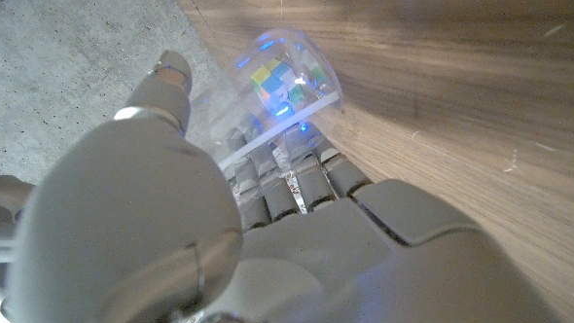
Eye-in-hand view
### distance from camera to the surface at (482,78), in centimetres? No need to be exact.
11 centimetres

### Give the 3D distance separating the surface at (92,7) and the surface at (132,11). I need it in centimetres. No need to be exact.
9 centimetres

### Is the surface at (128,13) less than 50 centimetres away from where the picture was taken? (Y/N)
N

